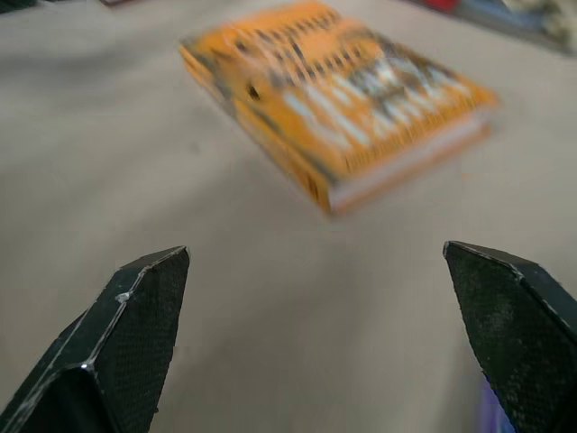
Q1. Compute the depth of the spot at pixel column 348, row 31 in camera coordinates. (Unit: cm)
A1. 31.9

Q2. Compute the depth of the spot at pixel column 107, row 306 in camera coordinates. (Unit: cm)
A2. 6.5

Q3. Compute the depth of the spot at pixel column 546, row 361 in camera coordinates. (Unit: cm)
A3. 6.2

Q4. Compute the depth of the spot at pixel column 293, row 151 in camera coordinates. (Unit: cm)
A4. 22.4

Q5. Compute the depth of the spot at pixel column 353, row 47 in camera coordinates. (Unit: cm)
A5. 30.0

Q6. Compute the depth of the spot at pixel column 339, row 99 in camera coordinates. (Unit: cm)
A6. 25.5

